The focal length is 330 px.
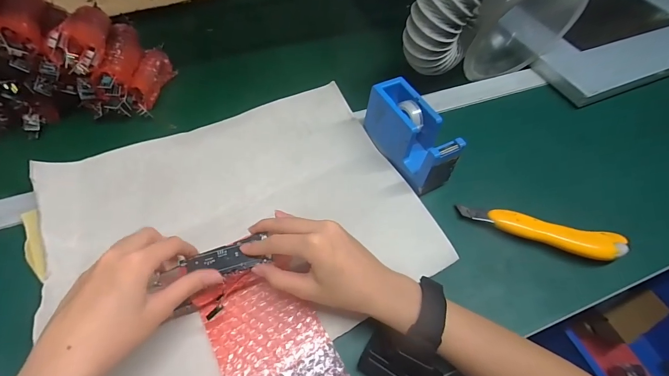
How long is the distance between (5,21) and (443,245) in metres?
0.528

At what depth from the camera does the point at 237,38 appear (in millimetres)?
592

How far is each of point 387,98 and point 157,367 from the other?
359 millimetres

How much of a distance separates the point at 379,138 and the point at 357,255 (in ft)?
0.641

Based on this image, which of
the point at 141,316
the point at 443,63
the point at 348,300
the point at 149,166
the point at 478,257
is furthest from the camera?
the point at 443,63

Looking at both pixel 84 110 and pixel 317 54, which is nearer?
pixel 84 110

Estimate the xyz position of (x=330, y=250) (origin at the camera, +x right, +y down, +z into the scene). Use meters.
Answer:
(-0.004, 0.052, 0.271)

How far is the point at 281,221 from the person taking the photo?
0.305 meters

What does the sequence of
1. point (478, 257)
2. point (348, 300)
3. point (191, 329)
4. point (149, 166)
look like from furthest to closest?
point (149, 166) > point (478, 257) > point (191, 329) > point (348, 300)

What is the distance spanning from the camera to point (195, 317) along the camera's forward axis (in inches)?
12.51

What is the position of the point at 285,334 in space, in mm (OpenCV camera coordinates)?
(-45, 136, 307)

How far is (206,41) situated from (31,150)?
1.012 ft

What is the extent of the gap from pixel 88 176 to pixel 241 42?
13.48 inches

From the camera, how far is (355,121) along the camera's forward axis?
46.3 centimetres

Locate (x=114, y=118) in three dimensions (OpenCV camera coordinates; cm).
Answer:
(-30.8, -9.7, 46.3)

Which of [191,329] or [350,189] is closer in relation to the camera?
[191,329]

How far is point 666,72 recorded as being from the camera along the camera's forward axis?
53.8 centimetres

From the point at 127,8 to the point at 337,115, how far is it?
48.1 centimetres

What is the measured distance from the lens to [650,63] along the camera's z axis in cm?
54.8

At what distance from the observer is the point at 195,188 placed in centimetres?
40.1

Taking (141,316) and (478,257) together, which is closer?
(141,316)

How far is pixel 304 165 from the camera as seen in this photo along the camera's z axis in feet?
1.384

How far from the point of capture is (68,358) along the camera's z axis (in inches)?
8.03
